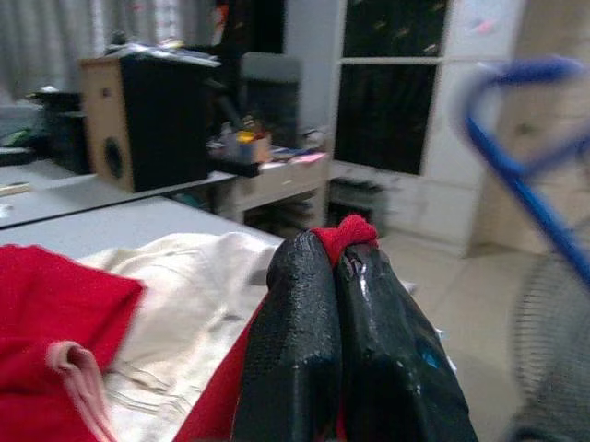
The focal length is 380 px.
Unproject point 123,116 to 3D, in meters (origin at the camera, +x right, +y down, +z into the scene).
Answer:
(-0.416, -0.248, 0.893)

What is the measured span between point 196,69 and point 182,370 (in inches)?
32.63

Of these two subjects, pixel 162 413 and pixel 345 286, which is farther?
pixel 162 413

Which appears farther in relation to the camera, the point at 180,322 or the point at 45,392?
the point at 180,322

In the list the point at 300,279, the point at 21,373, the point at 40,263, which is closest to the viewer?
the point at 300,279

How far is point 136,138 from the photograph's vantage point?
2.967 ft

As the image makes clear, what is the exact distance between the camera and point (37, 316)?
0.934 ft

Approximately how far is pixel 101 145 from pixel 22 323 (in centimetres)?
88.0

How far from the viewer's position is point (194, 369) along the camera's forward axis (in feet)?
1.070

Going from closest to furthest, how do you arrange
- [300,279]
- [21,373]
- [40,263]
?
[300,279], [21,373], [40,263]

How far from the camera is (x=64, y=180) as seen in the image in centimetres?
93.8

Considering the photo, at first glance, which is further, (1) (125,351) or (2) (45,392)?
(1) (125,351)

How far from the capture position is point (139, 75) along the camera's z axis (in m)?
0.874

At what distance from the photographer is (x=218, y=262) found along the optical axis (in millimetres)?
408

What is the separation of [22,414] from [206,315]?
165 millimetres

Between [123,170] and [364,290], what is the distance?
102.4cm

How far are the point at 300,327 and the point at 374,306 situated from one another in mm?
14

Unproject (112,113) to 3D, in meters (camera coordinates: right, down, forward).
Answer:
(-0.462, -0.267, 0.936)

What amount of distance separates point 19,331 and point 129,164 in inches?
28.62

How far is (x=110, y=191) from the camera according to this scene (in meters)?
0.871

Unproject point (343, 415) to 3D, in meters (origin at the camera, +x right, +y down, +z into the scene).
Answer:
(0.007, 0.032, 0.062)

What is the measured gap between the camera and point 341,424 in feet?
0.204

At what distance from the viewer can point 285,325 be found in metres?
0.061
